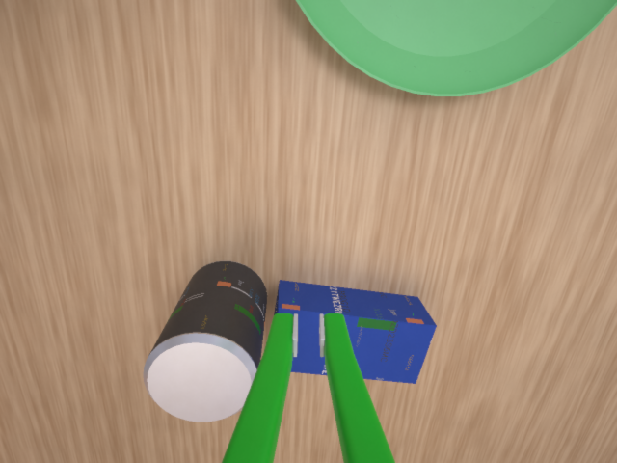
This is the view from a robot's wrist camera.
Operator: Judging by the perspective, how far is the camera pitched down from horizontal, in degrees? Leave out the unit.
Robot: 69
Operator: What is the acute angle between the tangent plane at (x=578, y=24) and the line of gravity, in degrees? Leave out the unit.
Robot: 50
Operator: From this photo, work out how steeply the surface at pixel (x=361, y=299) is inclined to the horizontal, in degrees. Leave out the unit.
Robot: 90
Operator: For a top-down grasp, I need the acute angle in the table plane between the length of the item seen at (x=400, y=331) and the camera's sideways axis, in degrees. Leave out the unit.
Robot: 10
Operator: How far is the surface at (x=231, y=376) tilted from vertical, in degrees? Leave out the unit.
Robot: 90
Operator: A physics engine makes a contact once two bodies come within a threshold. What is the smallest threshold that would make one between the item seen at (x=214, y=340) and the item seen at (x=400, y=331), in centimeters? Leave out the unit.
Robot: 0.9
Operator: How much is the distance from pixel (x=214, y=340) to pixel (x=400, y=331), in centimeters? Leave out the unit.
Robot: 15.9
